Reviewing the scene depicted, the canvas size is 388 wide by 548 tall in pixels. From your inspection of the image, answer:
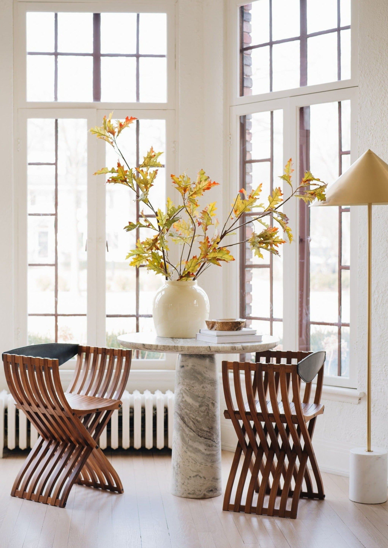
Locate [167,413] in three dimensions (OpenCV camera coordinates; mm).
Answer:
(-191, 1024, 4457)

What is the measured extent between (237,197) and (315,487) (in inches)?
71.4

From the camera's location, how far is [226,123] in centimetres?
460

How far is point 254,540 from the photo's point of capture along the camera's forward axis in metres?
2.89

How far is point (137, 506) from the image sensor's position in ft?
11.0

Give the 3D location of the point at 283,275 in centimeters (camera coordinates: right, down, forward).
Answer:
(64, 1, 436)

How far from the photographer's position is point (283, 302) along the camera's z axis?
4348mm

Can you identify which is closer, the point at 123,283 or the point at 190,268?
the point at 190,268

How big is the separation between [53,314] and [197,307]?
63.5 inches

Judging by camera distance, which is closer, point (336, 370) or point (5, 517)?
point (5, 517)

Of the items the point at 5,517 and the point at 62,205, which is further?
the point at 62,205

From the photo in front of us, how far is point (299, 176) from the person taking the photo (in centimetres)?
429

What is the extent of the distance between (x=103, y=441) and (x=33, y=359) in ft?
4.38

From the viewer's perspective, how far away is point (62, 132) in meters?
4.69

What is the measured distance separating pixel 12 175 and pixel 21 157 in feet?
0.54

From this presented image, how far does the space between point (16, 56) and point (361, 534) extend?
4.02 metres

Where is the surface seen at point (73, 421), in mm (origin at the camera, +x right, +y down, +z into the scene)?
(-659, 803, 3320)

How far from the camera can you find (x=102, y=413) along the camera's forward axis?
363 centimetres

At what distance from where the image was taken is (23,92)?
465 cm

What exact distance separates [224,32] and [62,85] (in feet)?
4.28

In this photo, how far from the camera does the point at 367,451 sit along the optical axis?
352 cm
